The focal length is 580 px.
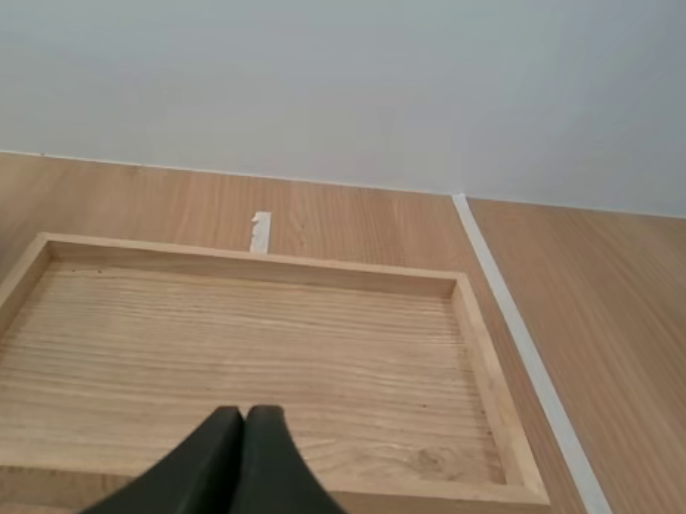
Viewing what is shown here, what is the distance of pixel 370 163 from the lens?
0.486 meters

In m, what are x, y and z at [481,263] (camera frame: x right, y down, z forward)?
(0.099, 0.005, 0.420)

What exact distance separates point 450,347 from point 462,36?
0.242 meters

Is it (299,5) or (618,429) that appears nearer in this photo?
(618,429)

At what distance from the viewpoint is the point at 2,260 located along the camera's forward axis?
0.345m

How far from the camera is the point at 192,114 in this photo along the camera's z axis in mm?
453

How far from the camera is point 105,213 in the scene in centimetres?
40.5

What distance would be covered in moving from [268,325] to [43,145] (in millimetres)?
282

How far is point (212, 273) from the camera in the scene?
34.4 centimetres

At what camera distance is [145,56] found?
0.426 metres

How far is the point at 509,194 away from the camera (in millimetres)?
509

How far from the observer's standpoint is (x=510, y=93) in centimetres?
45.9

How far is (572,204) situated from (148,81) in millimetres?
372

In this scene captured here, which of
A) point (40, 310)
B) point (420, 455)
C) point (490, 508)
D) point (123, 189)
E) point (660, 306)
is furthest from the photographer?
point (123, 189)

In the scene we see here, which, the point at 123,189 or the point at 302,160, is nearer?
the point at 123,189

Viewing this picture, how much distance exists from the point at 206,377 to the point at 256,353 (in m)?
0.031

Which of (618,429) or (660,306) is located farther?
(660,306)

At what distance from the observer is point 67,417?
0.247 m

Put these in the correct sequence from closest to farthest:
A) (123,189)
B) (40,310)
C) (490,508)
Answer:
(490,508), (40,310), (123,189)

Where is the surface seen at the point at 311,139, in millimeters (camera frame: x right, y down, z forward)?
(-26, -96, 471)

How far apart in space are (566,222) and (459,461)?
29.6 cm

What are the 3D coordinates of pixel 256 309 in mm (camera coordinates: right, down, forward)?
(-50, 30, 327)

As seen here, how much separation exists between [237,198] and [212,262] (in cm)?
12.1
